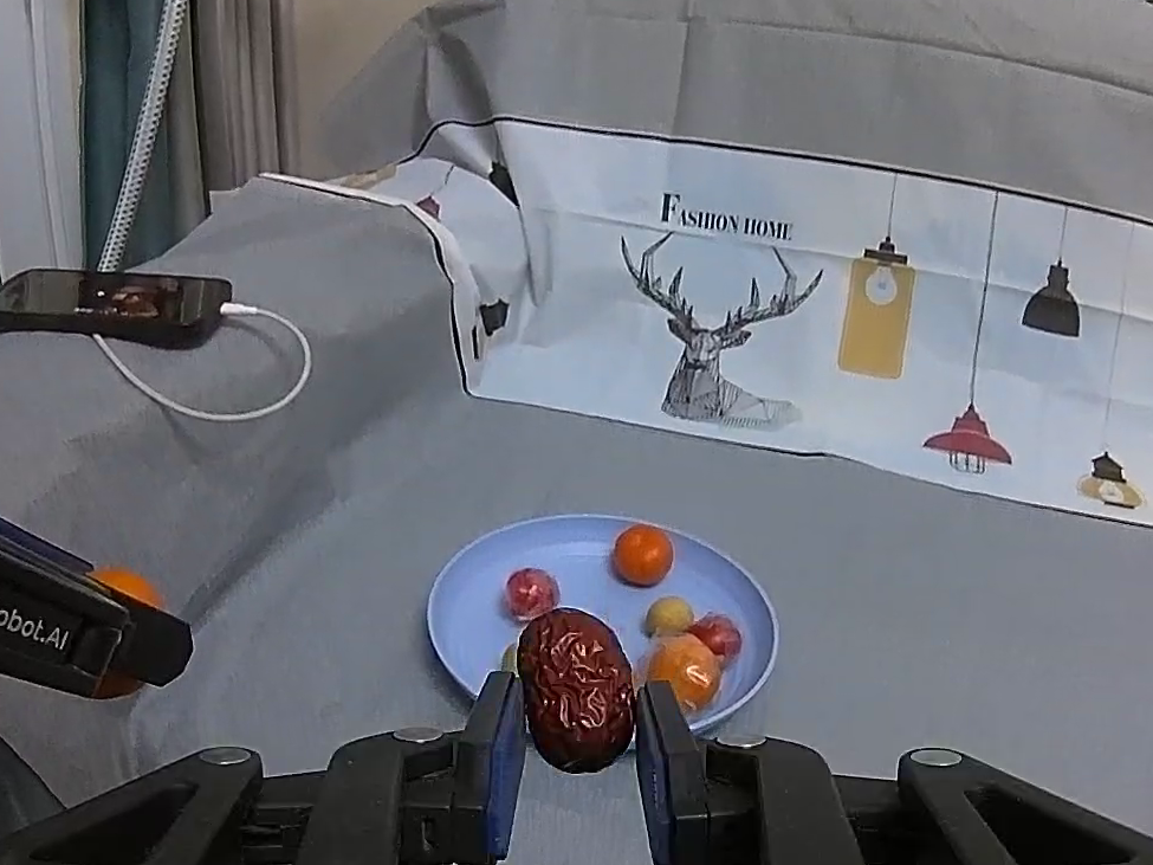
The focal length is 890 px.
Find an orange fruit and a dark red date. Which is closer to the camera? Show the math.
Orange fruit: pixel (692, 662), depth ≈ 44.7 cm
Dark red date: pixel (574, 667), depth ≈ 14.1 cm
Compare the depths: 14.1 < 44.7
Answer: dark red date
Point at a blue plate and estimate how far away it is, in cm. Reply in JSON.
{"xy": [468, 619], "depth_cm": 50.2}
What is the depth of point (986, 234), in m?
0.72
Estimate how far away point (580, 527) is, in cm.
56.6
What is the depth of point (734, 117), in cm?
77.2
